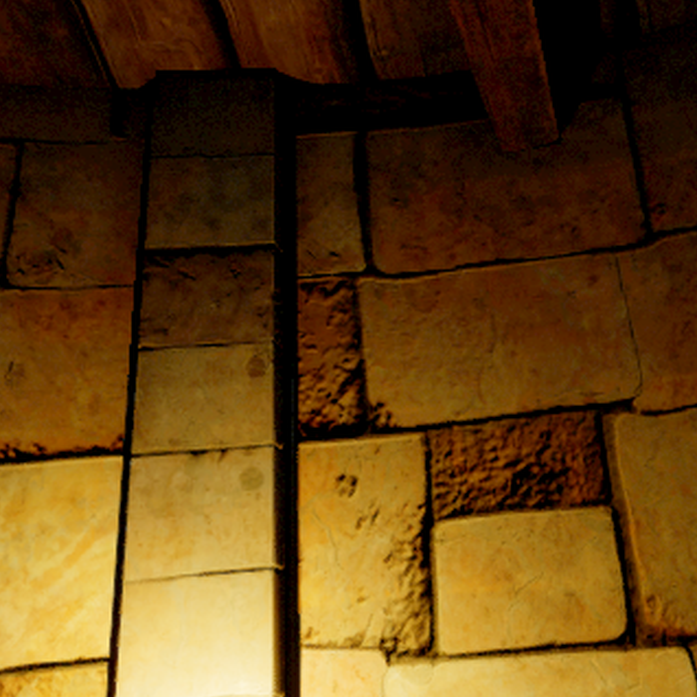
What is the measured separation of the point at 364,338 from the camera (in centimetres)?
263

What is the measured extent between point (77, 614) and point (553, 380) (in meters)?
1.73

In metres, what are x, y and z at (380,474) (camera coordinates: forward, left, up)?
(2.51, -0.13, -0.43)

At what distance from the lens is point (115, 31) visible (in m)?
2.62

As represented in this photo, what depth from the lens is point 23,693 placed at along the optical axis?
96.4 inches

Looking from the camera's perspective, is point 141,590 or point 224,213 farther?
point 224,213

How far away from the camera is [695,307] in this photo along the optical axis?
2281 millimetres

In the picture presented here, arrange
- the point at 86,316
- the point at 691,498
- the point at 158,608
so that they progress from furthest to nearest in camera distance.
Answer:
the point at 86,316
the point at 158,608
the point at 691,498

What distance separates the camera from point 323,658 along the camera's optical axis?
2.40 meters

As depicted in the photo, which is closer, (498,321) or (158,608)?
(158,608)

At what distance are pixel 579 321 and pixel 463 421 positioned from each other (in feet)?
1.82

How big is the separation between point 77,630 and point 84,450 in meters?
0.56

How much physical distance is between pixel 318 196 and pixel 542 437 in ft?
4.17

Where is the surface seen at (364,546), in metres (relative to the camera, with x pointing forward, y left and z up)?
(2.46, -0.08, -0.66)

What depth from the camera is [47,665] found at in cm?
247

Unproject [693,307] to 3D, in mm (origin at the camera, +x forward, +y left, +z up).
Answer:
(2284, -1207, 141)

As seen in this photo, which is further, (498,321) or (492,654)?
(498,321)

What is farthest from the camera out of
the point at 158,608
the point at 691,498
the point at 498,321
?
the point at 498,321

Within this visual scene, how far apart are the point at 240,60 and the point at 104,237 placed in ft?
2.83

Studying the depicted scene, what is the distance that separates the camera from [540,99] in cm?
230

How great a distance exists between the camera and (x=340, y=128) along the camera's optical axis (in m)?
2.85

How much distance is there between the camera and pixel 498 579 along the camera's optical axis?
2.35 meters

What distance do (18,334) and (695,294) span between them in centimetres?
240
